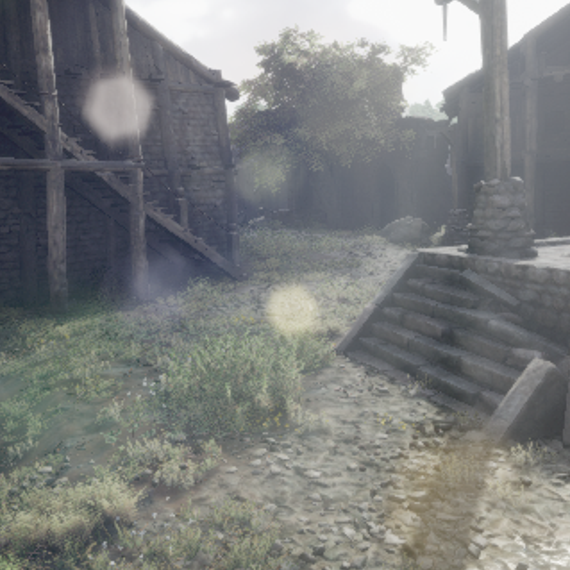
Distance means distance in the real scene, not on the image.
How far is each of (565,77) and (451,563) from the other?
22.9 metres

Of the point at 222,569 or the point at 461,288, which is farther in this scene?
the point at 461,288

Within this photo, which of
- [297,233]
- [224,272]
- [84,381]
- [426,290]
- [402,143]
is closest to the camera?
[84,381]

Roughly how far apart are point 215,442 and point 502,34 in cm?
764

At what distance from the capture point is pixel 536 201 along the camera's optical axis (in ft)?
91.0

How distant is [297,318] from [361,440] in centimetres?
621

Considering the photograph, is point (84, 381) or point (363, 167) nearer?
point (84, 381)

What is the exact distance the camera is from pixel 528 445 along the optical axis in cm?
620

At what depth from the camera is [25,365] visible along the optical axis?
1032cm

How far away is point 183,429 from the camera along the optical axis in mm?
6908

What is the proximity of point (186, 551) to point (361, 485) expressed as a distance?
6.15ft

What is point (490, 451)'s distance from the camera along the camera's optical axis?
6.34 metres

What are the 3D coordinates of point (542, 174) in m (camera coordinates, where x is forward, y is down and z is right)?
(27.41, -5.26, 11.61)

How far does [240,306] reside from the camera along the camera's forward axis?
14.1m

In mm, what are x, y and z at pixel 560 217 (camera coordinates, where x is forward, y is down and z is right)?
(27574, -3298, 12348)

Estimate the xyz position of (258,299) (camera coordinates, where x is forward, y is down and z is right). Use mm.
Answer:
(15067, 298, -772)

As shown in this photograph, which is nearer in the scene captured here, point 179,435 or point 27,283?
point 179,435

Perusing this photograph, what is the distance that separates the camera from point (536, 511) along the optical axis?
17.2ft

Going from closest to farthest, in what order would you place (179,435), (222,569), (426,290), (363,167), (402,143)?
(222,569), (179,435), (426,290), (402,143), (363,167)

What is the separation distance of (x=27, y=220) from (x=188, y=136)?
6319 mm

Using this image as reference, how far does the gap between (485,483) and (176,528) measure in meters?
2.83

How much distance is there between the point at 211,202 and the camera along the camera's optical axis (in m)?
19.7

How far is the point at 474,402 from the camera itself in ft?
24.4
